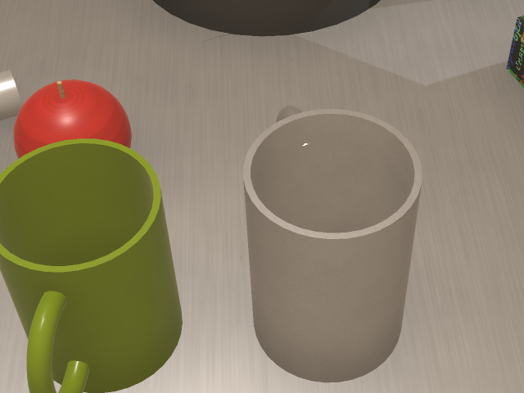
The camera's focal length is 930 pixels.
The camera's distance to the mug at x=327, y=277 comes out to 14.7 inches.
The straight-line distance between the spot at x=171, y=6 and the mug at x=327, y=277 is 11.9 inches.
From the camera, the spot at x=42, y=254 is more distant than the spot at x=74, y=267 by 3.2 inches.
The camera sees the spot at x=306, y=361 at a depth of 16.6 inches.
